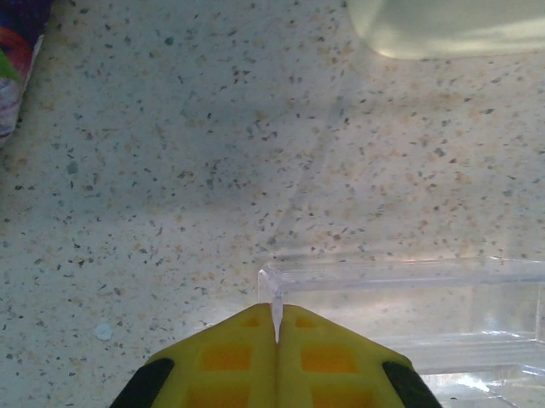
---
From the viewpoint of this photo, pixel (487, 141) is 147 mm away.
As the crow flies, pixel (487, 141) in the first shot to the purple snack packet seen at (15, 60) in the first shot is 187 mm.
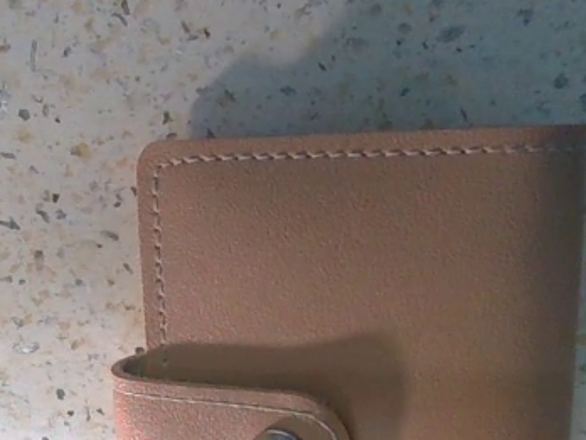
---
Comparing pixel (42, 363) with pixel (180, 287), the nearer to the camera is pixel (180, 287).
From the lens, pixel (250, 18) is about 124 mm away.
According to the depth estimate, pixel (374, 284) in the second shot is 106 mm from the camera.
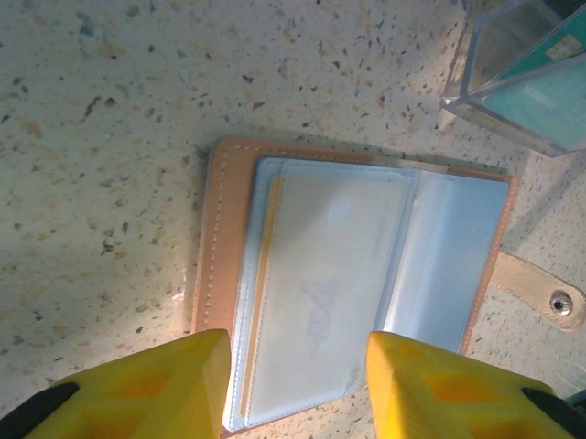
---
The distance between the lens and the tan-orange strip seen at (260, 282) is 115 mm.
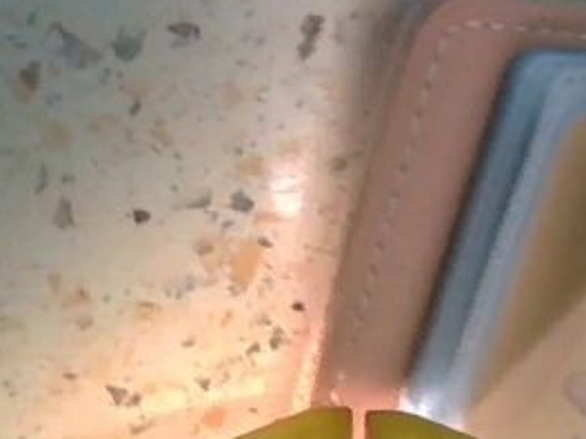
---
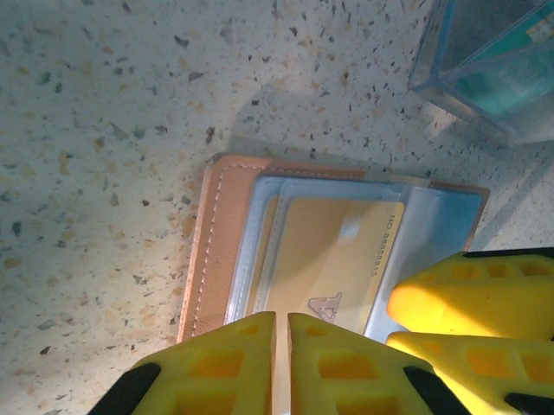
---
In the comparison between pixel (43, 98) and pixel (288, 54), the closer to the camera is pixel (43, 98).
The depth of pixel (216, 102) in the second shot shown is 126 mm.
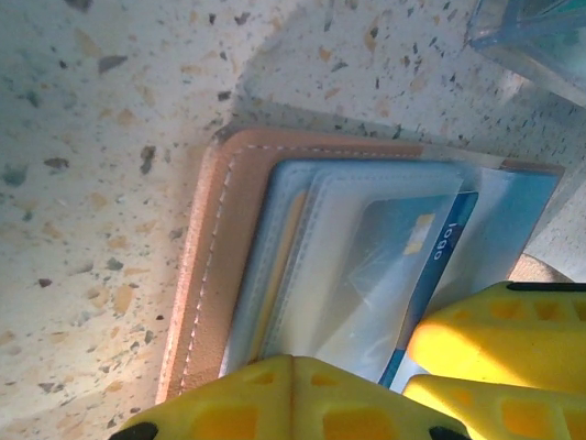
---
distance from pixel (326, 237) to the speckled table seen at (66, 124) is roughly 49 mm
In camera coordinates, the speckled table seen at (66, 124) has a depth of 53 mm.
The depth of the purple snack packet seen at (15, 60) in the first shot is 109 mm.
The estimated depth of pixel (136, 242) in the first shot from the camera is 138 mm.
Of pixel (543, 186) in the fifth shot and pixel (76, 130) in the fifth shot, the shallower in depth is pixel (76, 130) in the fifth shot.
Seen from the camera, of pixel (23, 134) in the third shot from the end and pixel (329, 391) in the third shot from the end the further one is pixel (329, 391) in the third shot from the end.
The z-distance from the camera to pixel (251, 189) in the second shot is 108 mm.
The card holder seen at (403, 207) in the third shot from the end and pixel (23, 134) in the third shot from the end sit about 38 mm from each other.
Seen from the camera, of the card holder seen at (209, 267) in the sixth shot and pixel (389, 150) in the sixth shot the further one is pixel (389, 150) in the sixth shot.
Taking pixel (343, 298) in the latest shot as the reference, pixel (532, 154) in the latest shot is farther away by 61 mm.
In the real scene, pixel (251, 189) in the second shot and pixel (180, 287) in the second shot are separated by 21 mm, point to point.
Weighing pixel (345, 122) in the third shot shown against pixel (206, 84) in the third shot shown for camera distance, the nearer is pixel (206, 84) in the third shot shown.
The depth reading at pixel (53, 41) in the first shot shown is 123 mm.
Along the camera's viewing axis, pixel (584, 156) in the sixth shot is 200 mm out.
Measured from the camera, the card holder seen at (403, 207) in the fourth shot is 90 mm away.
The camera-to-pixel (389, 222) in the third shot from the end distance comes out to 90 mm.
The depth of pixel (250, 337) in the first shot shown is 72 mm.
